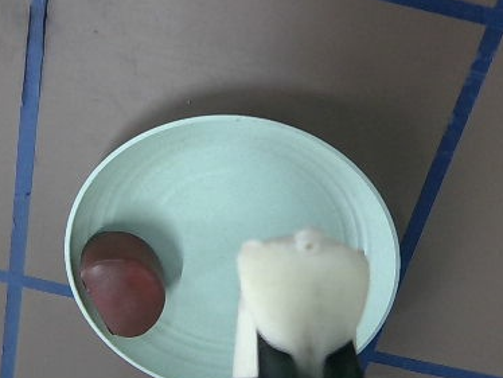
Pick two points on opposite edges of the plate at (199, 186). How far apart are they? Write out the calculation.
Actual size ≈ 19.4 cm
Edge pixels: (72, 287), (384, 204)
Apparent size = √((384 − 72)² + (287 − 204)²) = 323 px
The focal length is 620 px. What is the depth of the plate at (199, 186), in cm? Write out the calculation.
Depth = focal length × actual size / apparent size = 620 × 19.4 / 323 = 37.2 cm
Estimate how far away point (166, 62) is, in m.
0.347
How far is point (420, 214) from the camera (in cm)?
37.7
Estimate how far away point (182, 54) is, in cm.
34.4
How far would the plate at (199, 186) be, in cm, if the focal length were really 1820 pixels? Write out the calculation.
Depth = focal length × actual size / apparent size = 1820 × 19.4 / 323 = 109.3 cm
